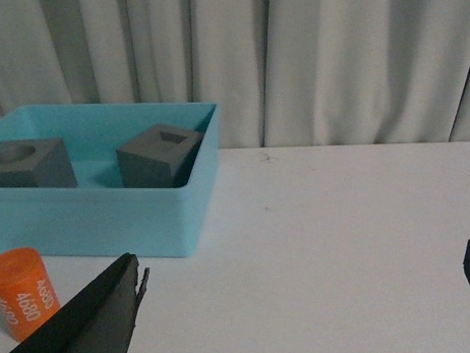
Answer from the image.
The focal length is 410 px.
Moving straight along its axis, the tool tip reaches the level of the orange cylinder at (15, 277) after 17.5 centimeters.
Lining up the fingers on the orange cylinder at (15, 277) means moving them 21.3 centimeters to the left and 18.7 centimeters down.
